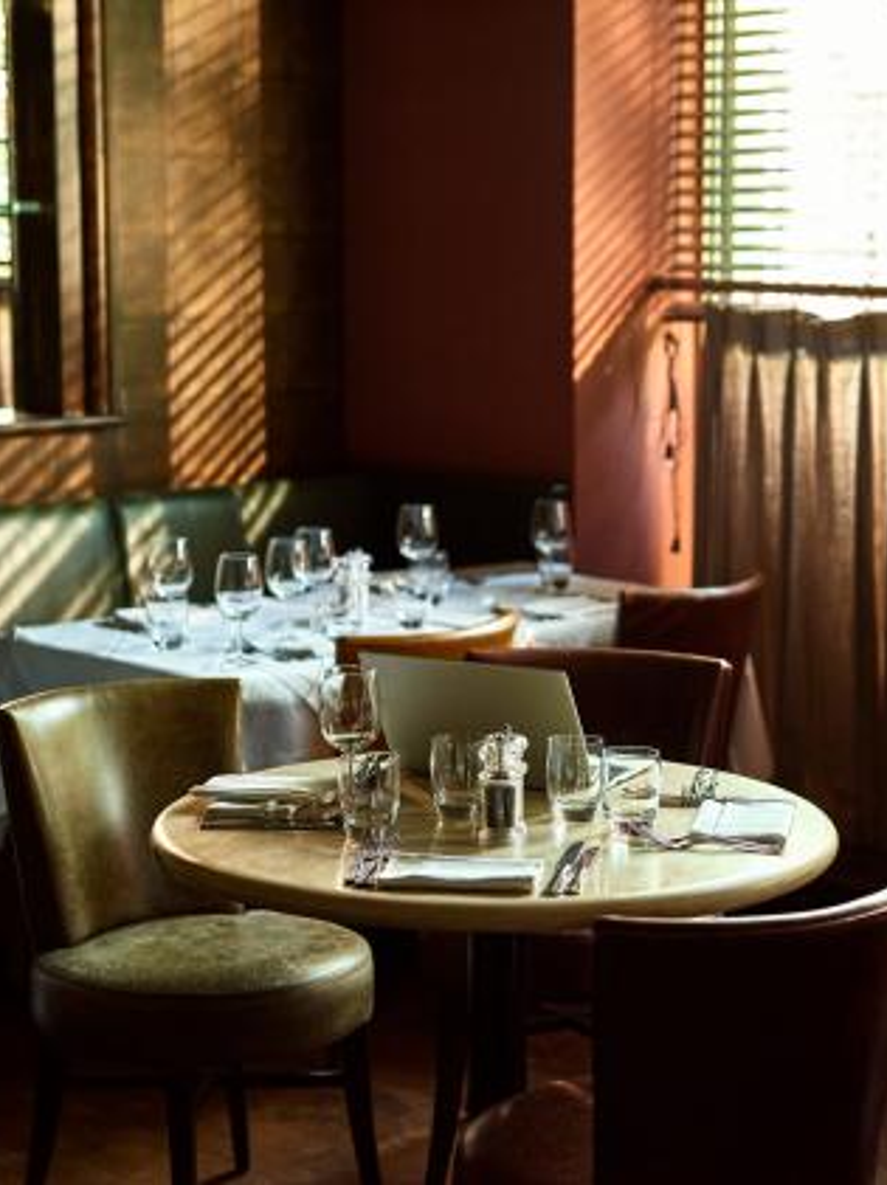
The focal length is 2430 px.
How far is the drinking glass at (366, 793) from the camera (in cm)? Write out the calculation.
Edges: (372, 749), (371, 847)
Physical size ≈ 13.3 cm
Size in pixels = √((372 - 371)² + (847 - 749)²) = 98 px
Depth = focal length · physical size / size in pixels = 2430 · 13.3 / 98 = 329.8 cm
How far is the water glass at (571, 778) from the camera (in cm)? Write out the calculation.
Edges: (574, 733), (574, 823)
Physical size ≈ 12.2 cm
Size in pixels = 823 - 733 = 90 px
Depth = focal length · physical size / size in pixels = 2430 · 12.2 / 90 = 329.4 cm
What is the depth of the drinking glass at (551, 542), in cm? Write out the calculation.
Edges: (551, 494), (553, 591)
Physical size ≈ 22.1 cm
Size in pixels = √((553 - 551)² + (591 - 494)²) = 97 px
Depth = focal length · physical size / size in pixels = 2430 · 22.1 / 97 = 553.6 cm
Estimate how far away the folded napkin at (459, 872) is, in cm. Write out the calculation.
Edges: (378, 872), (542, 876)
Physical size ≈ 20.9 cm
Size in pixels = √((542 - 378)² + (876 - 872)²) = 164 px
Depth = focal length · physical size / size in pixels = 2430 · 20.9 / 164 = 309.7 cm
